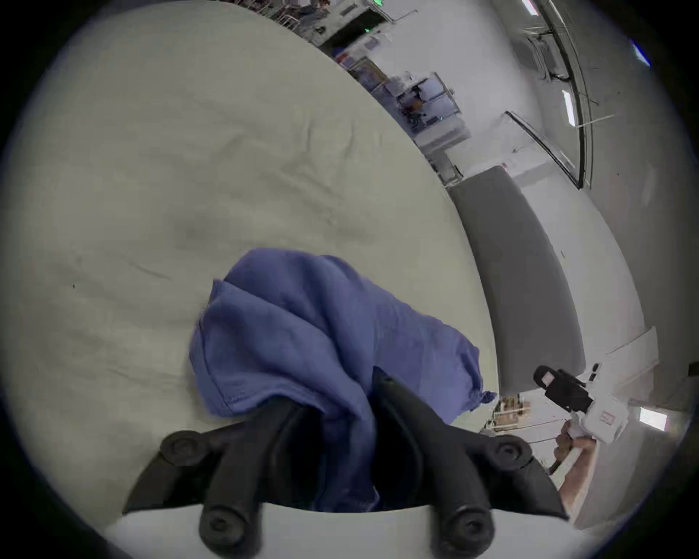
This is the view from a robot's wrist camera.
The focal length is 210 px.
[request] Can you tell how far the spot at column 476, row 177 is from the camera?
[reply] 125.1 cm
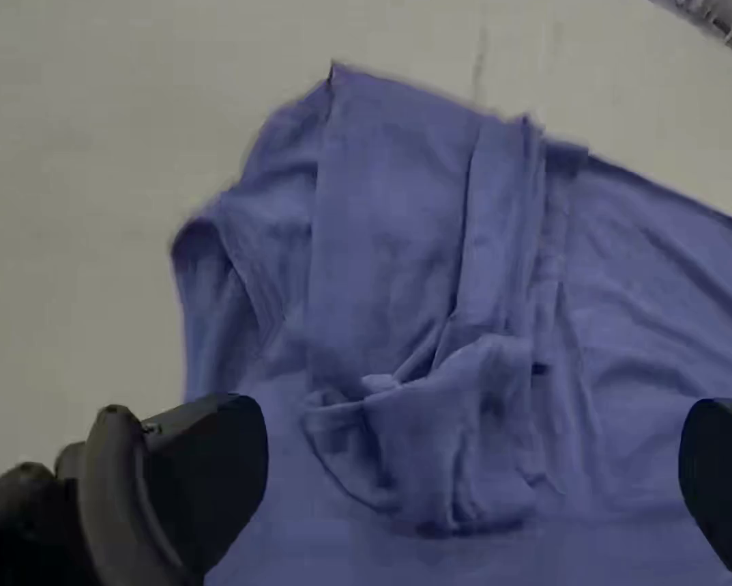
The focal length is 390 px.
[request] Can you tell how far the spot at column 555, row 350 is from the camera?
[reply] 19.4 cm
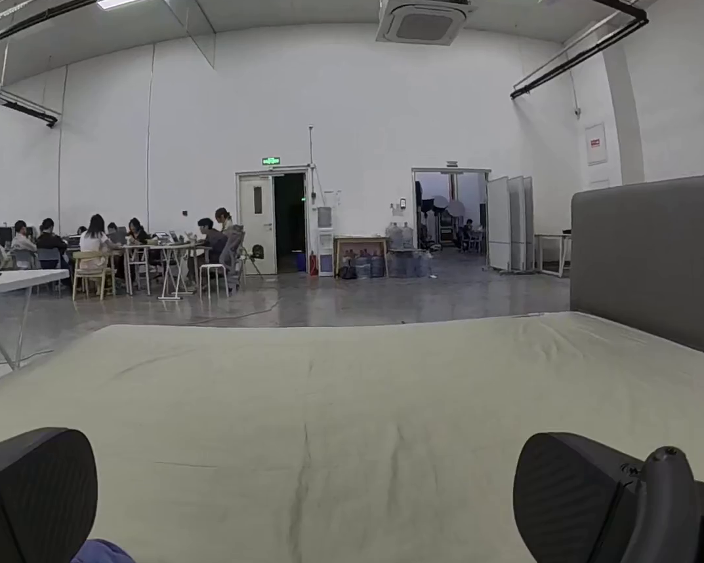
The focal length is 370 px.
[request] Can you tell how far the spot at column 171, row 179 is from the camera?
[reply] 690.8 cm
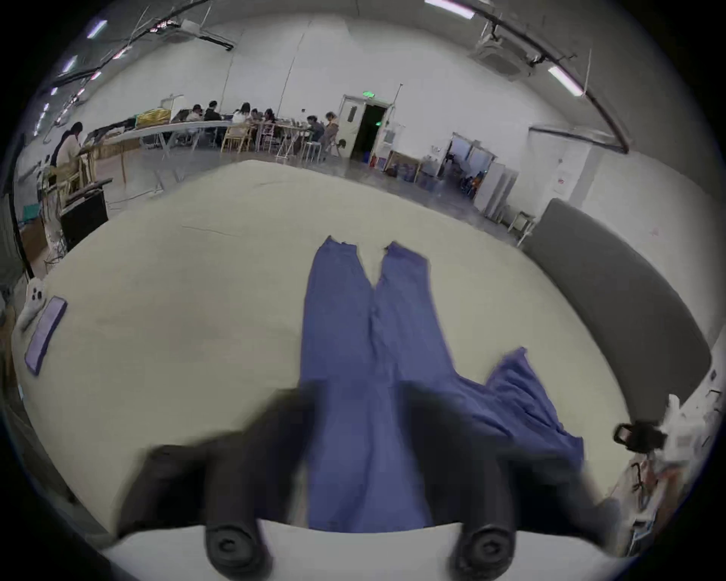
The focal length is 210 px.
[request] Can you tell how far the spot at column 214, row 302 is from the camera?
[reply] 27.4 cm
